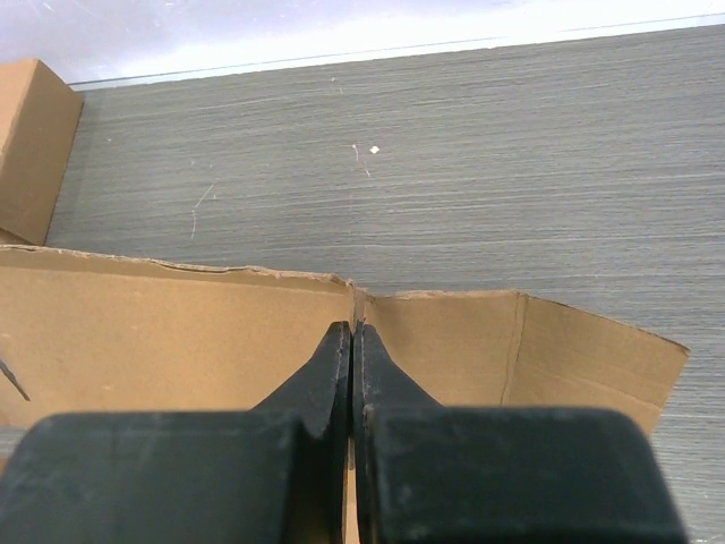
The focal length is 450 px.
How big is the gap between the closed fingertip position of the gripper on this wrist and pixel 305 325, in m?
0.059

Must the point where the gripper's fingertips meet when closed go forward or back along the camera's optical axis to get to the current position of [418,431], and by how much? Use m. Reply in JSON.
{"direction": "back", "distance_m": 0.116}

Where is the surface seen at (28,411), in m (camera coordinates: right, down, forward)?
(-0.240, 0.099, 0.323)

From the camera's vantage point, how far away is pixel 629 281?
31.9 cm

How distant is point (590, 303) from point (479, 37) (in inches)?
10.70

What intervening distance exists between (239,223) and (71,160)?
218mm

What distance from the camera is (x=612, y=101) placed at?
0.370m

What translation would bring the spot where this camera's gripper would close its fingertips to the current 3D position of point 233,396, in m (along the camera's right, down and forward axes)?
(-0.067, 0.049, 0.101)

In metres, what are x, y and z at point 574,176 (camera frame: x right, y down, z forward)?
(0.175, -0.081, 0.353)

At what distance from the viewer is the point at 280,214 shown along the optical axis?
0.391 meters

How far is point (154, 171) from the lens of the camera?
0.434m

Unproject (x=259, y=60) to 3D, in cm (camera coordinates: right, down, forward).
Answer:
(-10.0, -22.5, 45.9)

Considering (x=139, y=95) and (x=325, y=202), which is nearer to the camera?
(x=325, y=202)

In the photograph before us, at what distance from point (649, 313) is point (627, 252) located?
1.87 inches

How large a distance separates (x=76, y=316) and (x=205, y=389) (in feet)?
0.268

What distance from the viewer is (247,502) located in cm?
3.1

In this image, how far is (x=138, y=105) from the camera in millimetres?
470

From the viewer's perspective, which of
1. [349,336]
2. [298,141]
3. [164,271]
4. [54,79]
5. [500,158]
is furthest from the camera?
[54,79]

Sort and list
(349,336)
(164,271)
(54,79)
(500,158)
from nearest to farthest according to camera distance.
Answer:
1. (349,336)
2. (164,271)
3. (500,158)
4. (54,79)

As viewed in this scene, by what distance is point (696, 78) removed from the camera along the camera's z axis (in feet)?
1.190

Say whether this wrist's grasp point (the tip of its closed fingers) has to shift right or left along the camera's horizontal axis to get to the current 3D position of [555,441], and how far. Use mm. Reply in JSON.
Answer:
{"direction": "right", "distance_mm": 17}

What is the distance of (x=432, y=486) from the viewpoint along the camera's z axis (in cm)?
3.1

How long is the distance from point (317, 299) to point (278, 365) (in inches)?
2.03

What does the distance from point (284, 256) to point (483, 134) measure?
0.655 feet

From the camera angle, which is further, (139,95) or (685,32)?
(139,95)

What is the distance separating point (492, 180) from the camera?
0.365 meters
